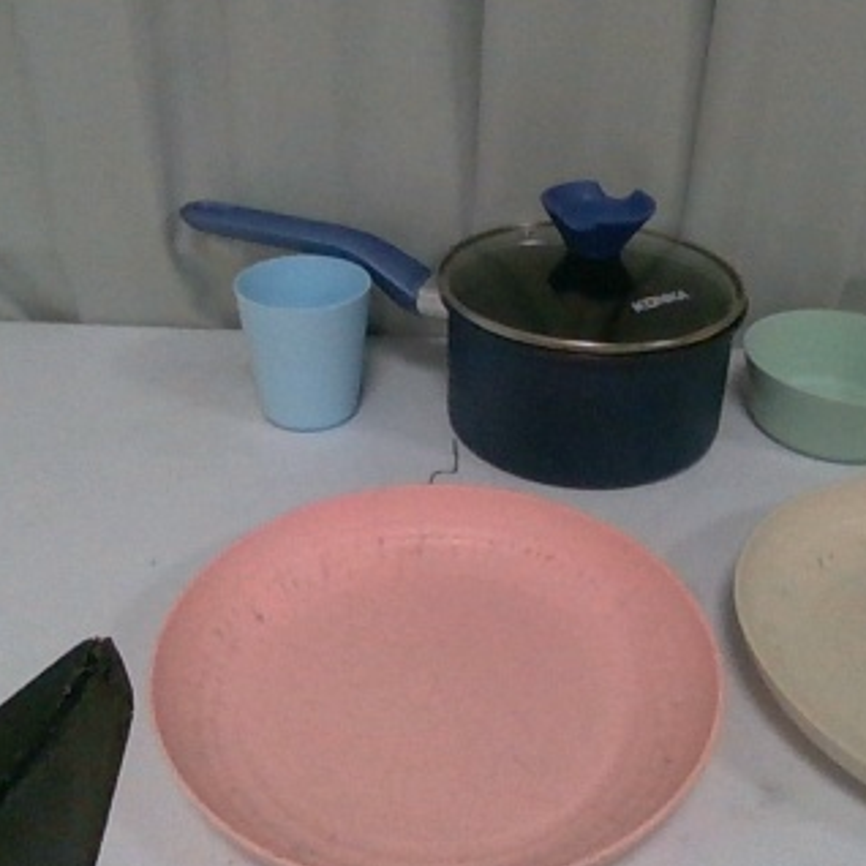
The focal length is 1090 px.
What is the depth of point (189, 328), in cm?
75.0
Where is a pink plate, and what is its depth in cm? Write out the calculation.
Location: (434, 693)
Edges: (153, 695), (720, 695)
Span in the image = 720 − 153 = 567 px
Real span ≈ 22.0 cm
Distance from the camera = focal length × real span ÷ span in the image = 1090 × 22.0 ÷ 567 = 42.3 cm
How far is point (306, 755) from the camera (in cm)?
42.2
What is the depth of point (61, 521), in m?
0.561
